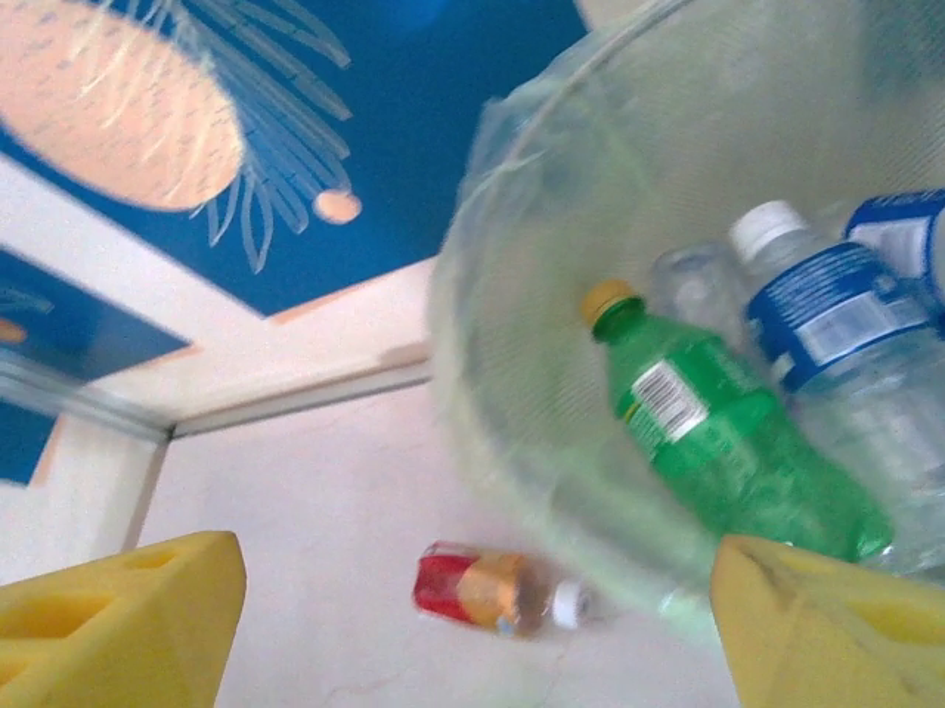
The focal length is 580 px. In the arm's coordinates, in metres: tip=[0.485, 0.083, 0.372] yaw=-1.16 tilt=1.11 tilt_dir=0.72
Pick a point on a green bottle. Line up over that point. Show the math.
Green bottle: at (719, 438)
Spot straight below the gripper: (777, 676)
Offset right in the picture ≈ 0.022 m (measured in the arm's xy plane; from this camera angle, the point appears left of the landing spot)
Offset up in the picture ≈ 0.074 m
Picture right, in the arm's axes = (cos(yaw), sin(yaw)) = (cos(-1.16), sin(-1.16)) = (0.399, -0.917)
Picture up, in the arm's axes = (-sin(yaw), cos(yaw)) = (0.917, 0.399)
Move = offset right · picture right + offset up · picture up = 0.022 · (0.399, -0.917) + 0.074 · (0.917, 0.399) = (0.077, 0.009) m
New position = tip + move = (0.485, 0.083) + (0.077, 0.009) = (0.562, 0.092) m
Distance to move = √(0.077² + 0.009²) = 0.078 m
Lined up to begin with (within 0.02 m)? 0.078 ≥ 0.02, so no
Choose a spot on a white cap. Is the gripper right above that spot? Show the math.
White cap: at (772, 220)
Spot straight below the gripper: (777, 676)
Offset right in the picture ≈ 0.068 m
Offset up in the picture ≈ 0.180 m
Picture right, in the arm's axes = (cos(yaw), sin(yaw)) = (cos(-1.16), sin(-1.16)) = (0.399, -0.917)
Picture up, in the arm's axes = (-sin(yaw), cos(yaw)) = (0.917, 0.399)
Move = offset right · picture right + offset up · picture up = 0.068 · (0.399, -0.917) + 0.180 · (0.917, 0.399) = (0.192, 0.009) m
New position = tip + move = (0.485, 0.083) + (0.192, 0.009) = (0.677, 0.092) m
Distance to move = √(0.192² + 0.009²) = 0.192 m
Lined up (within 0.02 m)? 0.192 ≥ 0.02, so no
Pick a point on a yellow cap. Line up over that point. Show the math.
Yellow cap: at (614, 291)
Spot straight below the gripper: (777, 676)
Offset right in the picture ≈ -0.009 m
Offset up in the picture ≈ 0.159 m
Picture right, in the arm's axes = (cos(yaw), sin(yaw)) = (cos(-1.16), sin(-1.16)) = (0.399, -0.917)
Picture up, in the arm's axes = (-sin(yaw), cos(yaw)) = (0.917, 0.399)
Move = offset right · picture right + offset up · picture up = -0.009 · (0.399, -0.917) + 0.159 · (0.917, 0.399) = (0.142, 0.072) m
New position = tip + move = (0.485, 0.083) + (0.142, 0.072) = (0.627, 0.155) m
Distance to move = √(0.142² + 0.072²) = 0.159 m
Lined up to begin with (within 0.02 m)? 0.159 ≥ 0.02, so no
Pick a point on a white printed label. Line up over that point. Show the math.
White printed label: at (660, 390)
Spot straight below the gripper: (777, 676)
Offset right in the picture ≈ 0.005 m (measured in the arm's xy plane; from this camera angle, the point appears left of the landing spot)
Offset up in the picture ≈ 0.098 m
Picture right, in the arm's axes = (cos(yaw), sin(yaw)) = (cos(-1.16), sin(-1.16)) = (0.399, -0.917)
Picture up, in the arm's axes = (-sin(yaw), cos(yaw)) = (0.917, 0.399)
Move = offset right · picture right + offset up · picture up = 0.005 · (0.399, -0.917) + 0.098 · (0.917, 0.399) = (0.092, 0.035) m
New position = tip + move = (0.485, 0.083) + (0.092, 0.035) = (0.577, 0.118) m
Distance to move = √(0.092² + 0.035²) = 0.098 m
Lined up to begin with (within 0.02 m)? 0.098 ≥ 0.02, so no
